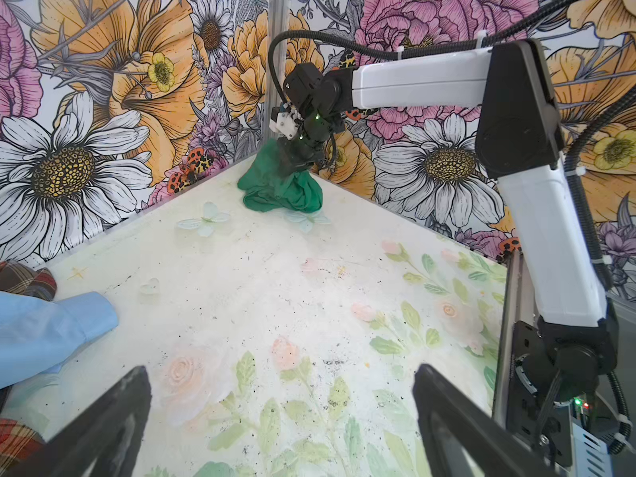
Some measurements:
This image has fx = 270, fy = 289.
distance from camera to the point at 452,306? (in centimetres)
54.7 cm, roughly.
Where in the image do you see a light blue cloth, and how far from the camera (in centimetres)?
2,326, 28.9 cm
